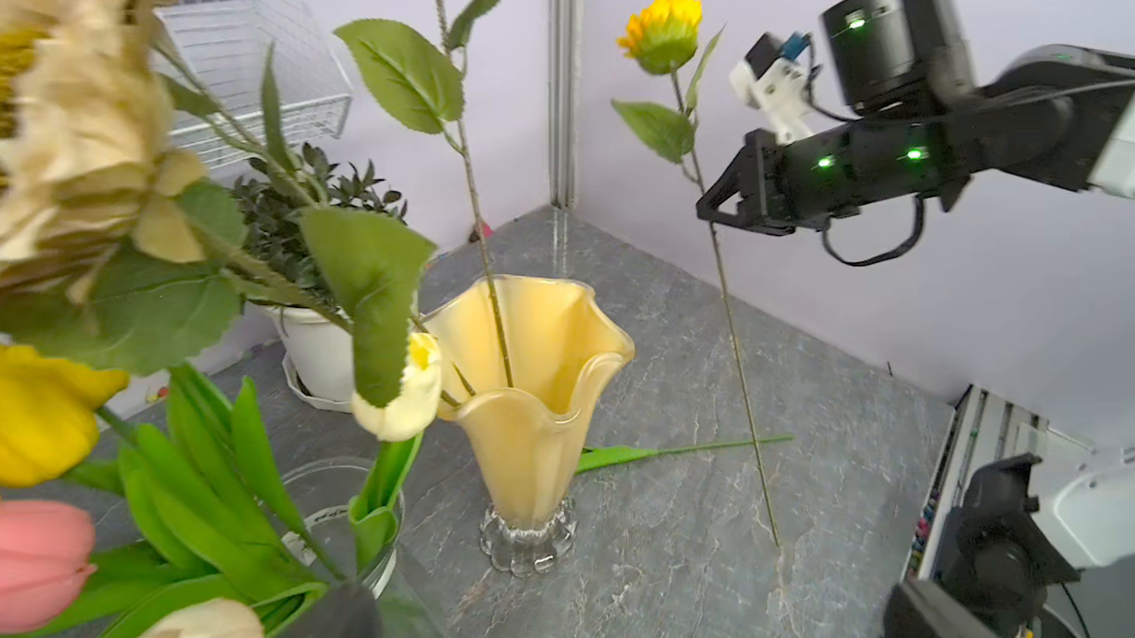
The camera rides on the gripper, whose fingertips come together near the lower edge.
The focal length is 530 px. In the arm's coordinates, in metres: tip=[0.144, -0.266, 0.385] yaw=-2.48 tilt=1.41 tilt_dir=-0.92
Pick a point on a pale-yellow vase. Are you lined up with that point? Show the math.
Pale-yellow vase: pixel (528, 431)
Spot straight below the gripper: below the image
Gap right in the image ~ -0.046 m
Gap up in the image ~ 0.184 m
Image right, in the arm's axes = (cos(yaw), sin(yaw)) = (cos(-2.48), sin(-2.48)) = (-0.789, -0.614)
Image up, in the arm's axes = (-sin(yaw), cos(yaw)) = (0.614, -0.789)
Move = gap right * image right + gap up * image up = -0.046 * (-0.789, -0.614) + 0.184 * (0.614, -0.789) = (0.149, -0.117) m
New position = tip + move = (0.144, -0.266) + (0.149, -0.117) = (0.293, -0.383) m
Length of the move = sqrt(0.149**2 + (-0.117)**2) = 0.189 m
Lined up (within 0.02 m)? 0.189 >= 0.02, so no
